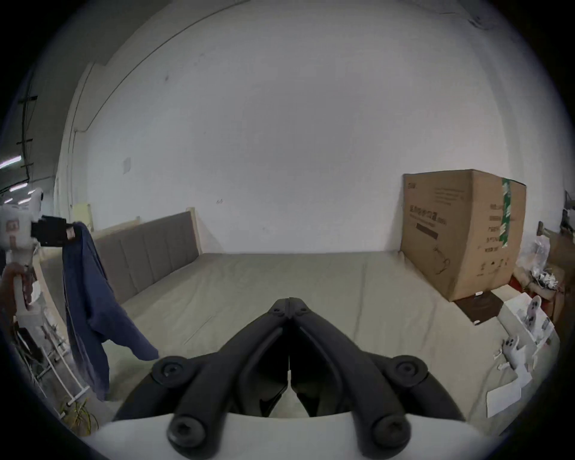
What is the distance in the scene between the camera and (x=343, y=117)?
849mm

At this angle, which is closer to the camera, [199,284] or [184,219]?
[199,284]

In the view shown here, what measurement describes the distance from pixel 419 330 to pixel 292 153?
1.062 m

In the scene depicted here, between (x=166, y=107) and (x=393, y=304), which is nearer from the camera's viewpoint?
(x=393, y=304)

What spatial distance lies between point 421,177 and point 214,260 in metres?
1.359

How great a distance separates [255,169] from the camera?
3.445 ft

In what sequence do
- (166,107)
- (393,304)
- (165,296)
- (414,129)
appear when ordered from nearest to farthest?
(393,304)
(165,296)
(414,129)
(166,107)

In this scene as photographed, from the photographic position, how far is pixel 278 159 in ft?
3.295

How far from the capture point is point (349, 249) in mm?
1057

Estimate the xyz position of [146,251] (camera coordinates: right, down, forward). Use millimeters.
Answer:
(-822, 123, 765)

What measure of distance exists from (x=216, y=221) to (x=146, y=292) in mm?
711

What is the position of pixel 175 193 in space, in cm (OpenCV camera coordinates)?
(-95.4, -31.5, 123.2)

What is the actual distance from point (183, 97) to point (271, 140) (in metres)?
1.014

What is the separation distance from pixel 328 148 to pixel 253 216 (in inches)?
25.80

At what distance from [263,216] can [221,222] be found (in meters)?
0.342

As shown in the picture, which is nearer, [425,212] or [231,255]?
[425,212]

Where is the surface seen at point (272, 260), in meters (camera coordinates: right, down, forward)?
(-0.090, 0.187, 1.050)

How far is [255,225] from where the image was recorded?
3.762ft

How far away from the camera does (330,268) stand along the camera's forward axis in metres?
0.857

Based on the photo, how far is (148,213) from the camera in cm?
137.4

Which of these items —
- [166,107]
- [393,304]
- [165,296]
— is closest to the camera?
[393,304]

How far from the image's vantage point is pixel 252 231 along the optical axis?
45.79 inches

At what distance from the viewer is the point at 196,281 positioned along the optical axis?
818 millimetres
